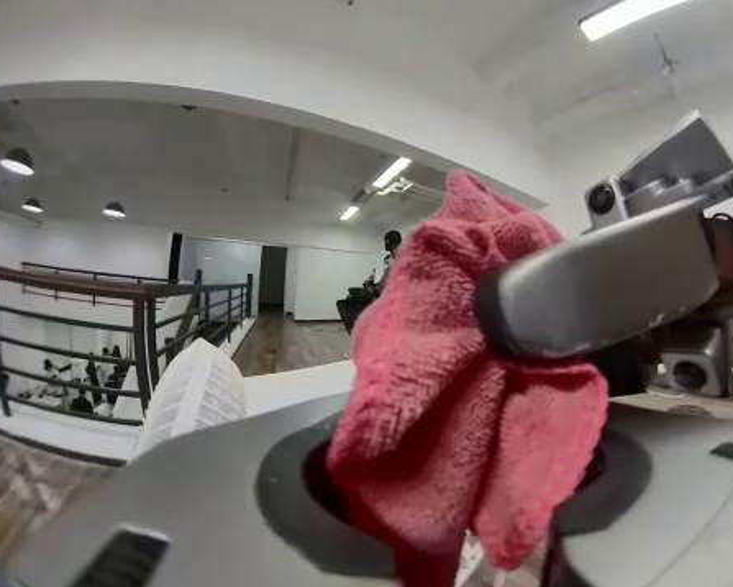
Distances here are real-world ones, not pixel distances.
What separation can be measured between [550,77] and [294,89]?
2.402 m

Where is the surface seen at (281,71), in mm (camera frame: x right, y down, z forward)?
(-672, -1392, 1300)

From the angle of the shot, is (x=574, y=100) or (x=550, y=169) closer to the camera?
(x=574, y=100)

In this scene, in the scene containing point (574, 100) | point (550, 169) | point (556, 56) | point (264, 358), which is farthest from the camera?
point (264, 358)

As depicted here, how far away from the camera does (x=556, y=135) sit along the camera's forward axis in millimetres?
2044

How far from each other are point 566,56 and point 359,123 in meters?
2.056

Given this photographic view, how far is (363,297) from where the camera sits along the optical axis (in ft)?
7.788

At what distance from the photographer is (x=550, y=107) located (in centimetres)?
177.8

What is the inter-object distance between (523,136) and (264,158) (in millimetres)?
4463

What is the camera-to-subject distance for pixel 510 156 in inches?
76.69

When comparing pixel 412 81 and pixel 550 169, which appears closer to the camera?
pixel 412 81

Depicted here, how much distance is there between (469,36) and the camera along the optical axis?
1.431 meters

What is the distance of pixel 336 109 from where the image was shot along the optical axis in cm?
143.2

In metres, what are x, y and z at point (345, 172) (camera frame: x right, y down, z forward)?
(-0.533, -2.417, 4.814)

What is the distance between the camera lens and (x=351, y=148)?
12.813 feet

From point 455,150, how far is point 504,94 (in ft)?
3.912

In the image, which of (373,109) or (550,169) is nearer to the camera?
(373,109)

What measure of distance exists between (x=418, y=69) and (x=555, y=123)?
179.4 centimetres

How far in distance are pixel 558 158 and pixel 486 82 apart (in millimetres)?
1289

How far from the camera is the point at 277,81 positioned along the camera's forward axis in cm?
130.1

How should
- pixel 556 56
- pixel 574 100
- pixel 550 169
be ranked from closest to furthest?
1. pixel 556 56
2. pixel 574 100
3. pixel 550 169

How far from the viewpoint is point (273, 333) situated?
5085mm

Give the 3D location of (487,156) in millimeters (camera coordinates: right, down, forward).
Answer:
(1045, -1264, 1848)
